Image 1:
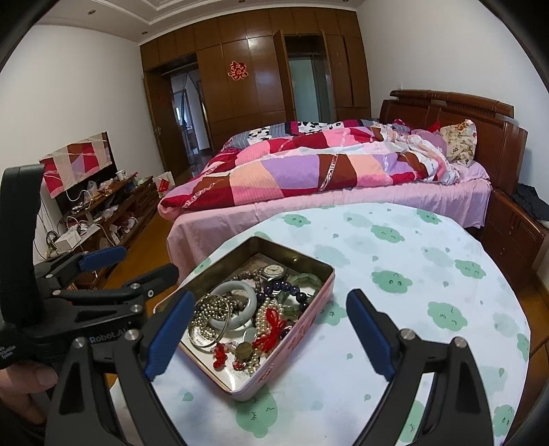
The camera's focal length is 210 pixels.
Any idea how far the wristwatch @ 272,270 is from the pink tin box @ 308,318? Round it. 10 centimetres.
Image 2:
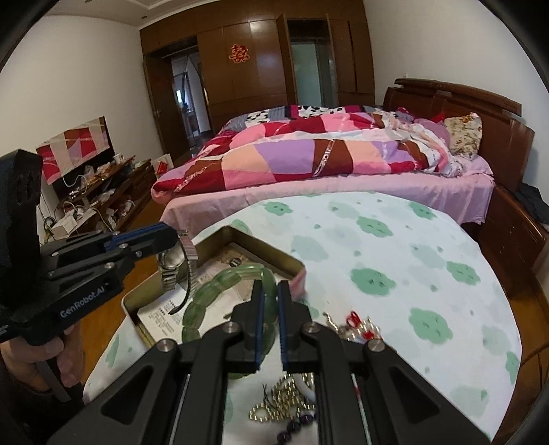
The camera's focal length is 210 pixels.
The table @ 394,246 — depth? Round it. 29 centimetres.
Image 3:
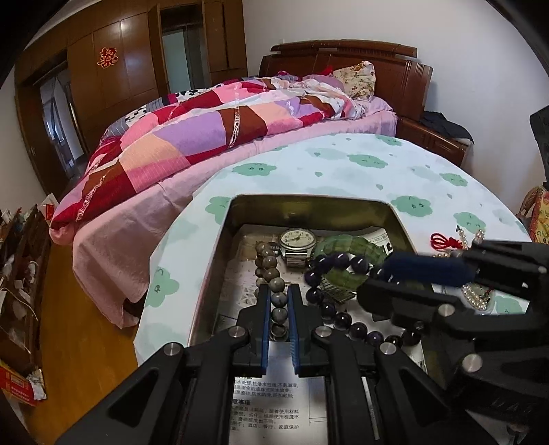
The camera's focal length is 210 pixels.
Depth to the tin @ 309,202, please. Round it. 19 centimetres.
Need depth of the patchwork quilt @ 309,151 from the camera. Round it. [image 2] 83 centimetres.
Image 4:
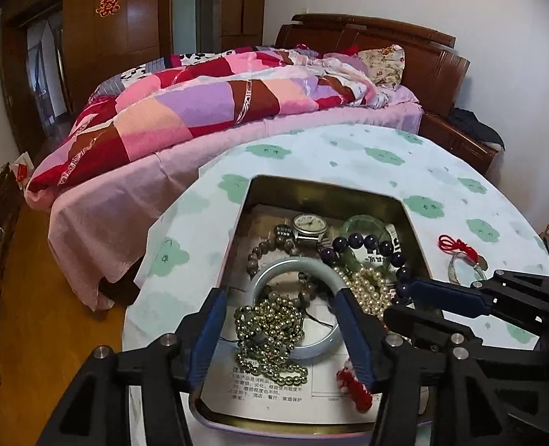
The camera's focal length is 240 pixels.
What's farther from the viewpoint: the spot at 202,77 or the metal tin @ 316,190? The spot at 202,77.
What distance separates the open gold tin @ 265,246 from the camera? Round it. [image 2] 29 centimetres.
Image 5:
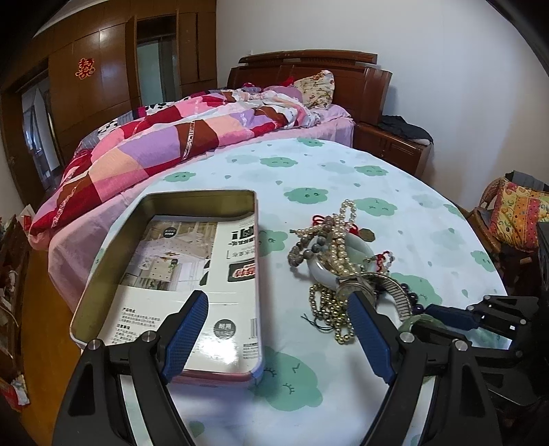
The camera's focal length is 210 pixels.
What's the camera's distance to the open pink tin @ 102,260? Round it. 14 centimetres.
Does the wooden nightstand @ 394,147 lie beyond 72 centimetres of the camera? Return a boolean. True
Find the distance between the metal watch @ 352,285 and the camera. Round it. 16 centimetres.
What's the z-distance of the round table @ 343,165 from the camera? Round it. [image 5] 38 centimetres.
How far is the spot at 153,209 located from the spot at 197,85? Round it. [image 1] 293 centimetres.
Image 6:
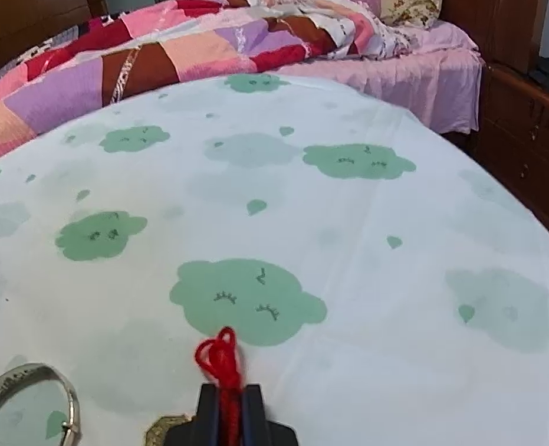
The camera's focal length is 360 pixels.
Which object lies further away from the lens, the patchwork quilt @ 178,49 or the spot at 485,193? The patchwork quilt @ 178,49.
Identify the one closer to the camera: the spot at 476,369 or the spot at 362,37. The spot at 476,369.
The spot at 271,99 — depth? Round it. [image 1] 273 centimetres.
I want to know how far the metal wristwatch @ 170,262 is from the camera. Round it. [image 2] 18 centimetres.
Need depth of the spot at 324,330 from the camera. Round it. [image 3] 8 centimetres.
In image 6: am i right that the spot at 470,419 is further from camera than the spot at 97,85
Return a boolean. False
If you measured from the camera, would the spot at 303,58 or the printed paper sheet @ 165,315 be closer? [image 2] The printed paper sheet @ 165,315.
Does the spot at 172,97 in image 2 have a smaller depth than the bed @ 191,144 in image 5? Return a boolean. False
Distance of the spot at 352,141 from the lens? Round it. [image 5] 137 centimetres.
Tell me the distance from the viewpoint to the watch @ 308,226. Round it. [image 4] 21 centimetres.
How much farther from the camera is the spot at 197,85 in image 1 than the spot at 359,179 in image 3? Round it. 297 centimetres.
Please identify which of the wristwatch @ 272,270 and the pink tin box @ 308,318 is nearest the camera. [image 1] The pink tin box.
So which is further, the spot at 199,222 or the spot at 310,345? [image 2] The spot at 199,222.
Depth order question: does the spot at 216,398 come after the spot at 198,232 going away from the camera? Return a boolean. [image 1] False
